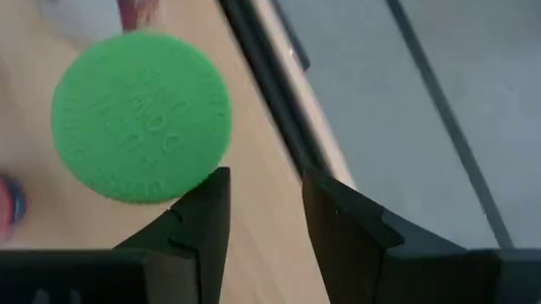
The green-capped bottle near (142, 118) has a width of four centimetres.
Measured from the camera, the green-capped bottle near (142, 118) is eight centimetres away.
